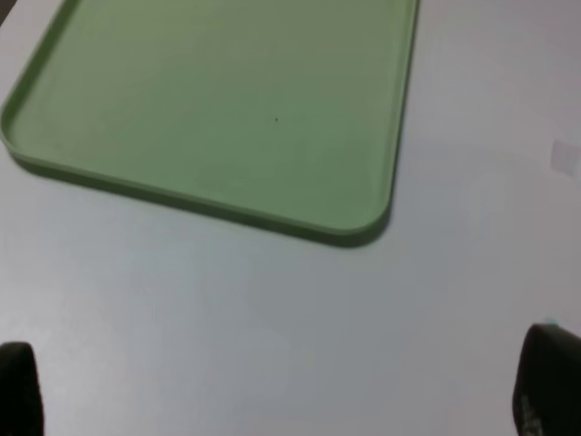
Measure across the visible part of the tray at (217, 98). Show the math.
Physical size ≈ 26.7 cm
Opposite edges: (31, 59), (403, 112)
Size in the image = √((403 - 31)² + (112 - 59)²) = 376 px
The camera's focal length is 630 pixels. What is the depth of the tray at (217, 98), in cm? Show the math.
Depth = focal length · physical size / size in the image = 630 · 26.7 / 376 = 44.7 cm
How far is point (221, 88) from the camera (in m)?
0.46
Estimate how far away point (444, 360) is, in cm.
36.6
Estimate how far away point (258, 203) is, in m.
0.41
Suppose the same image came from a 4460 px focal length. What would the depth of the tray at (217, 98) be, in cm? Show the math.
Depth = focal length · physical size / size in the image = 4460 · 26.7 / 376 = 316.7 cm
